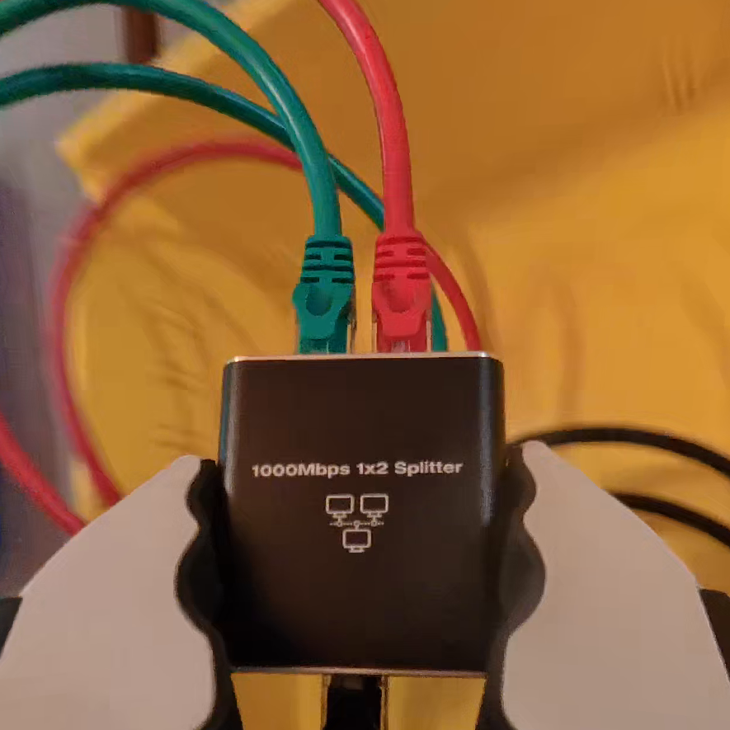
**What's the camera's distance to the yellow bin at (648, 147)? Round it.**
10 inches

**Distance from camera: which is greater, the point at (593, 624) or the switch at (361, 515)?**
The switch at (361, 515)

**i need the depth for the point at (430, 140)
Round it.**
10 inches

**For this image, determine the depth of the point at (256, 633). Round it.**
4 inches

